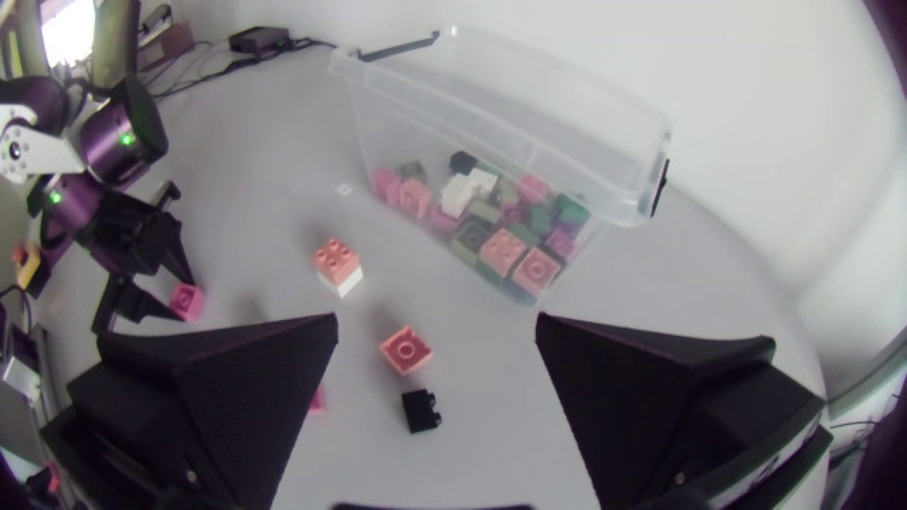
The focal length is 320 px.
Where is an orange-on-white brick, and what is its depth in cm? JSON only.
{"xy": [337, 265], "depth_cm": 26.8}
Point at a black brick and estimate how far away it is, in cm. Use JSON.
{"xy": [420, 411], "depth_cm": 20.8}
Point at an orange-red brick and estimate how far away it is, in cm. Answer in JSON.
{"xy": [407, 352], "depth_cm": 24.9}
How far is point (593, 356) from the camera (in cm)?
6.8
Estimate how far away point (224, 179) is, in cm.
38.5
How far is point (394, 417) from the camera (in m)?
0.229
